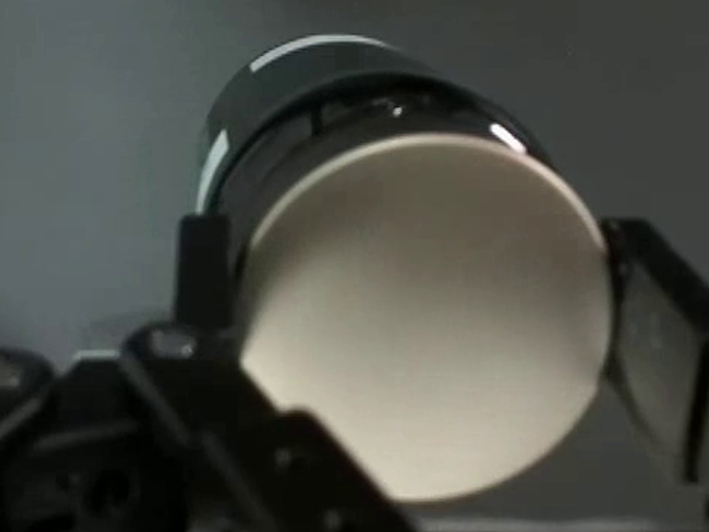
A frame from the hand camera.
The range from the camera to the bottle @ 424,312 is 0.163 m.
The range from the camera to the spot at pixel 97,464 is 0.116 m.
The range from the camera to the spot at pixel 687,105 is 0.467 m.
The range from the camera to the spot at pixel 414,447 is 0.168 m.
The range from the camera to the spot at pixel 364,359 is 0.163 m.
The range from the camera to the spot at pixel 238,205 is 0.170 m.
